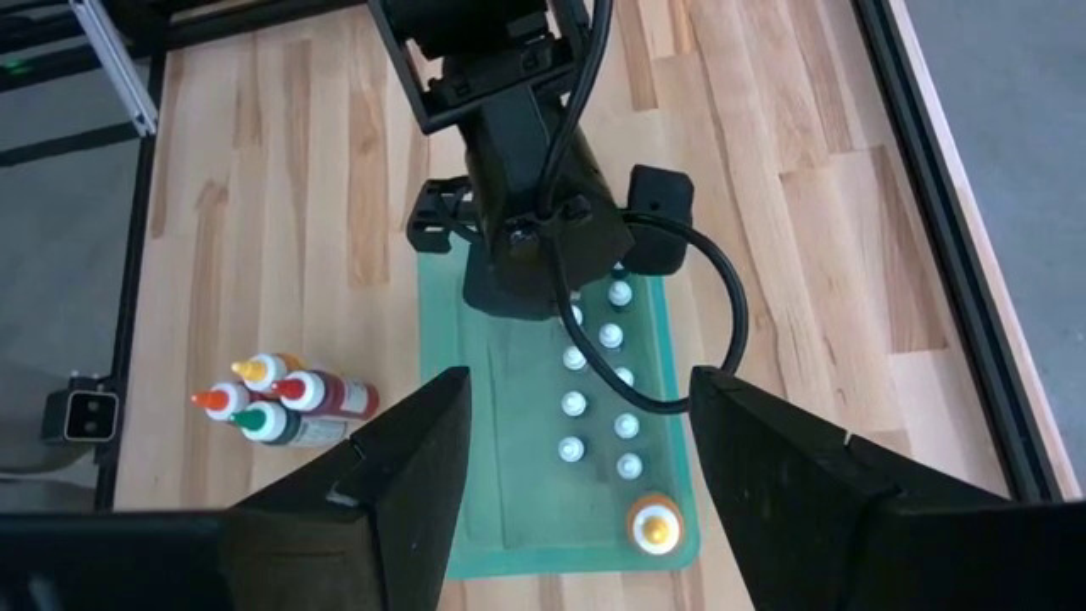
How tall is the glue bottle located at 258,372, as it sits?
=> 10.8 centimeters.
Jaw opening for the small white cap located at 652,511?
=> 2.8 centimeters.
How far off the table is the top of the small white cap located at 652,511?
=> 10.2 centimeters.
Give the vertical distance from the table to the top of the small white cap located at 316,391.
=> 9.4 centimeters.
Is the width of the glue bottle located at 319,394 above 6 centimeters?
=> Nope.
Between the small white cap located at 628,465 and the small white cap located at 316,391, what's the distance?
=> 22.8 centimeters.
